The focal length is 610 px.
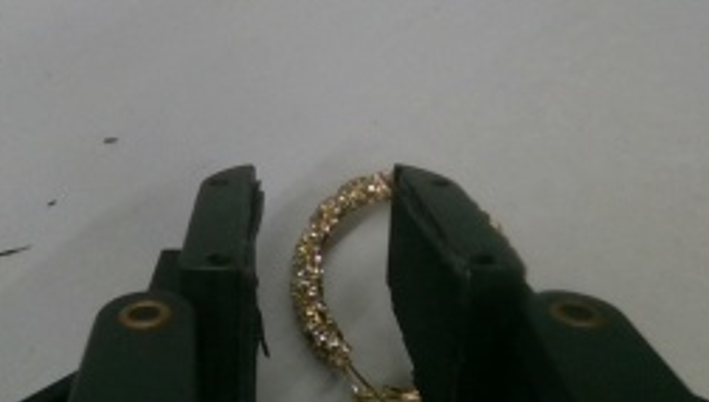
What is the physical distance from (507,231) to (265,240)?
5.0 centimetres

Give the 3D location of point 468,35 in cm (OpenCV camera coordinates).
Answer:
(2.7, -4.1, 15.5)

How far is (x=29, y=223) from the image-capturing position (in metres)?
0.11

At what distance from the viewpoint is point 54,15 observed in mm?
134

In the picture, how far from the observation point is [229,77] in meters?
0.14

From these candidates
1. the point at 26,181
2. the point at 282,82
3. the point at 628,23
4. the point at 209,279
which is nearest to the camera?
the point at 209,279

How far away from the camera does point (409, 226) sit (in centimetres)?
8.9

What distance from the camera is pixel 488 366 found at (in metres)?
0.08

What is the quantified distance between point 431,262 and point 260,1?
9.4 centimetres

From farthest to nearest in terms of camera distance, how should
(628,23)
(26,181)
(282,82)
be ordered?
(628,23) → (282,82) → (26,181)

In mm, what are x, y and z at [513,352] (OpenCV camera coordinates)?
(18, 18, 76)

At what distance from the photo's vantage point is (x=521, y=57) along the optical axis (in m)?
0.15

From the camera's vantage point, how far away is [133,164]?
121mm

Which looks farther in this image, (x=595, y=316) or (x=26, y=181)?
(x=26, y=181)

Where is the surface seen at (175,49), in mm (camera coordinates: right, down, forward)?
(-41, -35, 136)

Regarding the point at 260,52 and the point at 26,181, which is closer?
the point at 26,181

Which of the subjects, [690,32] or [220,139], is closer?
[220,139]

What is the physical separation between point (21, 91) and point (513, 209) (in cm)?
10.9

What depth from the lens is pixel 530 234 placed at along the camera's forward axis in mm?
132

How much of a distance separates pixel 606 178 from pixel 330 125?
61mm

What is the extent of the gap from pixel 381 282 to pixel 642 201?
62 millimetres

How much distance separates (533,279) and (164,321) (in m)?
0.08

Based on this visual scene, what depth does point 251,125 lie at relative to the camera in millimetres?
131
